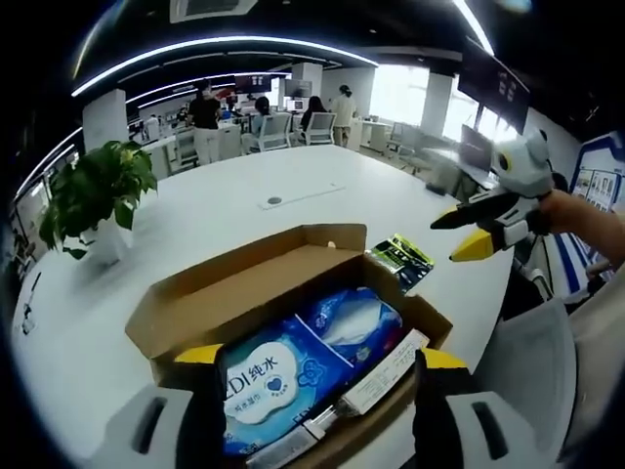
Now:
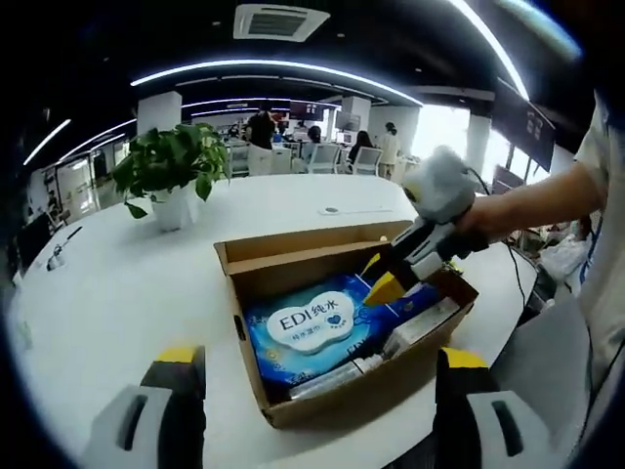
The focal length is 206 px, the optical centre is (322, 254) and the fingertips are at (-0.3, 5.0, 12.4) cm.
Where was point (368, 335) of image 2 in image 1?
[315, 401]
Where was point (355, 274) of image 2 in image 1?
[295, 314]
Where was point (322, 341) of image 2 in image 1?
[266, 412]
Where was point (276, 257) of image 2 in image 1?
[206, 296]
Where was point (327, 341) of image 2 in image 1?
[271, 411]
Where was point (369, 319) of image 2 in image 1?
[315, 378]
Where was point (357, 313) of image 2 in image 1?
[301, 369]
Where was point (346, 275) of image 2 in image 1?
[283, 319]
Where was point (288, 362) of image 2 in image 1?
[238, 432]
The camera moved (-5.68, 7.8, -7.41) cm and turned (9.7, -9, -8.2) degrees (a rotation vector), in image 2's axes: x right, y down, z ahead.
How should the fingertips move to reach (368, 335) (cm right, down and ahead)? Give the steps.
In image 1: (315, 401)
Lens distortion: too large to triangulate
Depth ≈ 21.4 cm
Right of the camera ≈ 5.2 cm
Down from the camera ≈ 9.0 cm
From the fingertips = (right, down, depth) − fingertips = (5.2, 9.0, 21.4) − (-0.3, 5.0, 12.4) = (5.5, 4.0, 9.0) cm
Would the fingertips close on that exact spot? no
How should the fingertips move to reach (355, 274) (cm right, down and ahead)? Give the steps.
In image 1: (295, 314)
Lens distortion: small
Corrected for the turn = (295, 314) rotated by (-9.7, 9, 8.2) degrees = (315, 351)
Disparity in y = 351 − 274 = 77 px
Pixels from centre = 351 − 254 = 97 px
Depth = (focal length × move down − pixels from centre × move ahead) / disparity = (206 × 7.8 − 97 × (-7.41)) / 77 = (1606.8 − (-718.77)) / 77 = 2325.57 / 77 = 30.2 cm
Right of the camera ≈ 5.0 cm
Down from the camera ≈ 2.8 cm
From the fingertips = (right, down, depth) − fingertips = (5.0, 2.8, 30.2) − (-0.3, 5.0, 12.4) = (5.3, -2.2, 17.8) cm
Would the fingertips close on that exact spot? no
